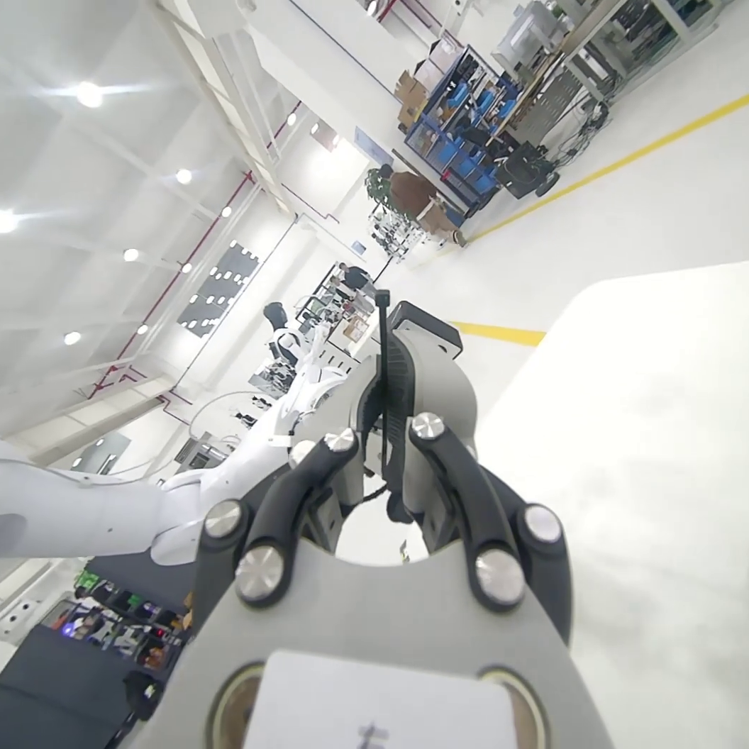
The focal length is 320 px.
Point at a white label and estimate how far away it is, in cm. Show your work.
Pixel: (313, 701)
Endpoints: (257, 700), (509, 700)
Size in pixels = 509 - 257 = 252 px
True size ≈ 3.4 cm
Depth = focal length * true size / size in pixels = 320 * 3.4 / 252 = 4.3 cm
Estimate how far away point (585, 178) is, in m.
2.538
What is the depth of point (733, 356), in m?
0.325
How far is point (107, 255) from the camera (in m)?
5.099
